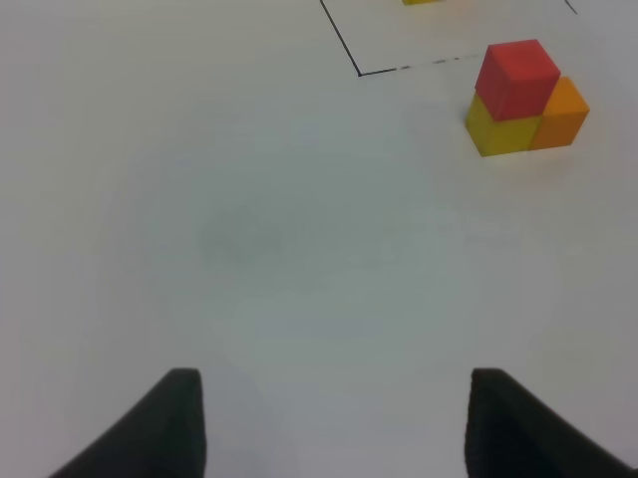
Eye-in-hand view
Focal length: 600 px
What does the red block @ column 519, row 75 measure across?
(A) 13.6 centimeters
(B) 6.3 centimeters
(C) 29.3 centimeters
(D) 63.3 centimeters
B
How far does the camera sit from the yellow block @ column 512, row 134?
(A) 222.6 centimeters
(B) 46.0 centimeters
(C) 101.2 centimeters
B
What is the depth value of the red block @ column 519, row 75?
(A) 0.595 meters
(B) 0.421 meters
B
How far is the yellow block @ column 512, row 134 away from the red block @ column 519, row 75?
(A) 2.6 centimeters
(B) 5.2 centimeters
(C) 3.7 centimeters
B
